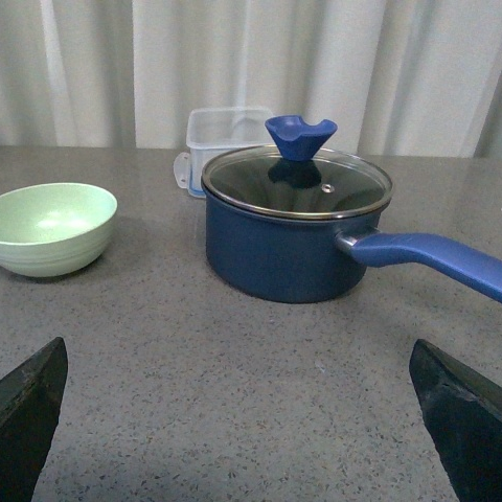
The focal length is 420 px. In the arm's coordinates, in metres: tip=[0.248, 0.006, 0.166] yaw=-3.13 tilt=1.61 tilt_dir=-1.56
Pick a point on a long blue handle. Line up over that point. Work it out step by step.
Long blue handle: at (479, 271)
Where the gripper would land: below the picture
Gap right in the picture ≈ 0.149 m
Gap up in the picture ≈ 0.123 m
Picture right, in the arm's axes = (cos(yaw), sin(yaw)) = (cos(-3.13), sin(-3.13)) = (-1.000, -0.012)
Picture up, in the arm's axes = (-sin(yaw), cos(yaw)) = (0.012, -1.000)
Move = gap right × picture right + gap up × picture up = 0.149 × (-1.000, -0.012) + 0.123 × (0.012, -1.000) = (-0.148, -0.125) m
Target = tip + move = (0.248, 0.006) + (-0.148, -0.125) = (0.100, -0.119) m
Length of the move = √((-0.148)² + (-0.125)²) = 0.194 m
Lined up to begin with (within 0.02 m)? 0.194 ≥ 0.02, so no
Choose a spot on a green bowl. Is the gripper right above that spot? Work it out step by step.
Green bowl: at (42, 230)
Where the gripper would land: below the picture
Gap right in the picture ≈ -0.175 m
Gap up in the picture ≈ 0.323 m
Picture right, in the arm's axes = (cos(yaw), sin(yaw)) = (cos(-3.13), sin(-3.13)) = (-1.000, -0.012)
Picture up, in the arm's axes = (-sin(yaw), cos(yaw)) = (0.012, -1.000)
Move = gap right × picture right + gap up × picture up = -0.175 × (-1.000, -0.012) + 0.323 × (0.012, -1.000) = (0.179, -0.321) m
Target = tip + move = (0.248, 0.006) + (0.179, -0.321) = (0.427, -0.315) m
Length of the move = √(0.179² + (-0.321)²) = 0.368 m
Lined up (within 0.02 m)? 0.368 ≥ 0.02, so no
